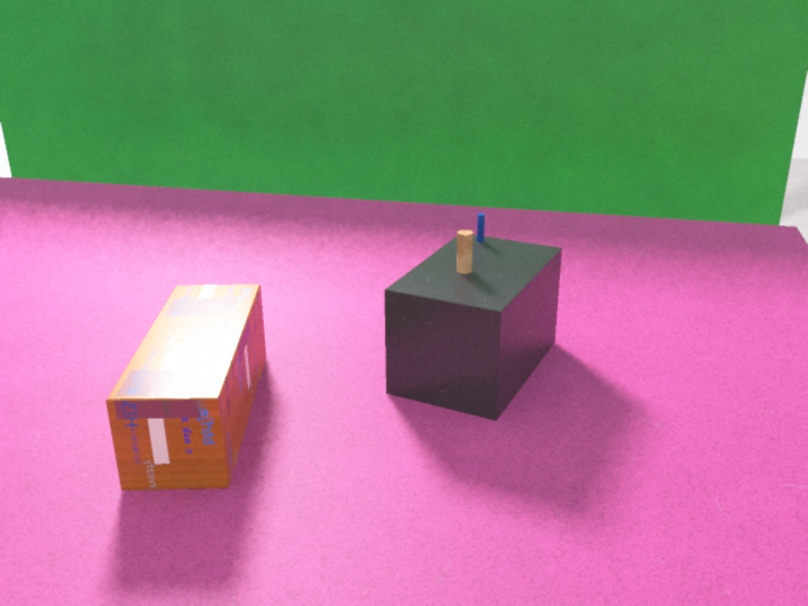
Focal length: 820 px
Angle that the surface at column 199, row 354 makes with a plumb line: 90°
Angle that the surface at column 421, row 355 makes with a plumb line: 0°
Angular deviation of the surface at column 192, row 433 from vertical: 0°
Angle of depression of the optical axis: 24°
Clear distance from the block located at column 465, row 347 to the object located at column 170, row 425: 0.085 meters
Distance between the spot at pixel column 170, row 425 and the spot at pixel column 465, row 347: 0.177 meters
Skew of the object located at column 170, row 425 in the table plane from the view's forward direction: 1°
